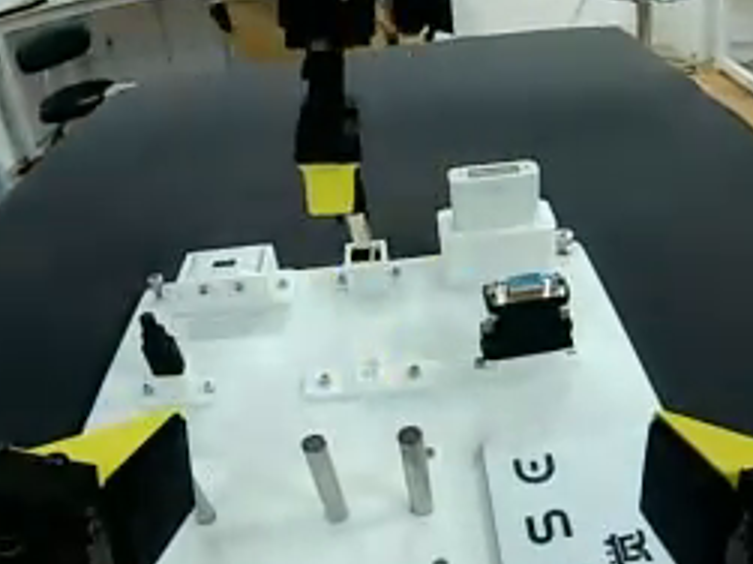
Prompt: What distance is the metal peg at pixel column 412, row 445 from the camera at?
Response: 185 millimetres

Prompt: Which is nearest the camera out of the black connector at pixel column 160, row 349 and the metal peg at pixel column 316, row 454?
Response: the metal peg

